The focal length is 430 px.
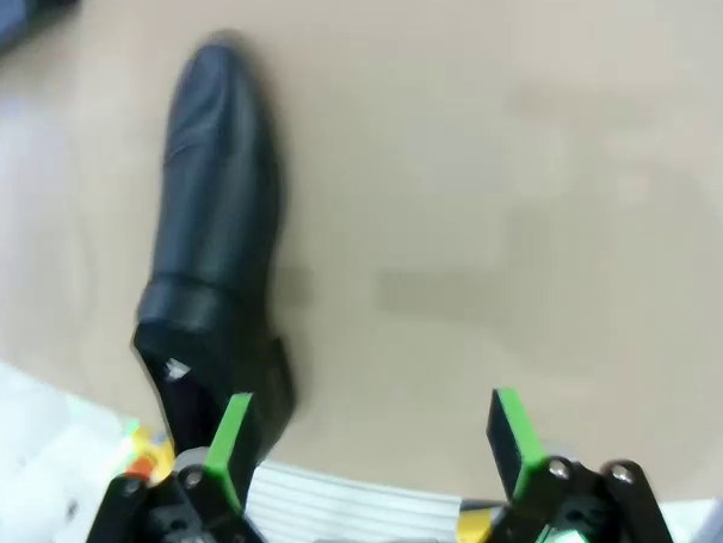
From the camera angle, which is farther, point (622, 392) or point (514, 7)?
point (622, 392)

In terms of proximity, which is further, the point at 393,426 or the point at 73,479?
the point at 73,479

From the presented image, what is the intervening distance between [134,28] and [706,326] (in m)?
0.449

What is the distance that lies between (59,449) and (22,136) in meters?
0.481

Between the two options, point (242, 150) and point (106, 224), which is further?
point (106, 224)

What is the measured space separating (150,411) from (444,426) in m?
0.285

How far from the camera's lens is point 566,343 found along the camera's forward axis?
0.793ft

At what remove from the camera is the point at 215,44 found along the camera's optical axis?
0.724ft

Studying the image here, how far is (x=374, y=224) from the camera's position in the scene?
0.255 meters

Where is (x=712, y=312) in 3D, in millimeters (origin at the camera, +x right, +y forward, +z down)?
(219, 205, 24)

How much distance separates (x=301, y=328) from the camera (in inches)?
11.55

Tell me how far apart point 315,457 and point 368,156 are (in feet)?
0.779

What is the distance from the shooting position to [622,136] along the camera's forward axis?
19.7cm

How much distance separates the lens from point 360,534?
53.5 centimetres

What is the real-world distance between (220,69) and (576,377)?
28.5 centimetres

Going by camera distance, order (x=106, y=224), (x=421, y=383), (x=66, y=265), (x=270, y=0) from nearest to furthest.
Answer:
(x=270, y=0) → (x=421, y=383) → (x=106, y=224) → (x=66, y=265)

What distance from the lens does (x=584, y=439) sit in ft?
0.843

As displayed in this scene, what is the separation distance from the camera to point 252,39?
0.239 m

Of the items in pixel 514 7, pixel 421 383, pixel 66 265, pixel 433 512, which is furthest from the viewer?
pixel 433 512

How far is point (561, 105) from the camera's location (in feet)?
0.664

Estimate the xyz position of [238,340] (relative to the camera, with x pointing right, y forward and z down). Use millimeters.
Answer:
(-69, 232, 38)

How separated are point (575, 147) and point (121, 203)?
32.6 cm

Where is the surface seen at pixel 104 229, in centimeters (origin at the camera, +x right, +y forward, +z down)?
(-22.0, 32.4, -3.6)
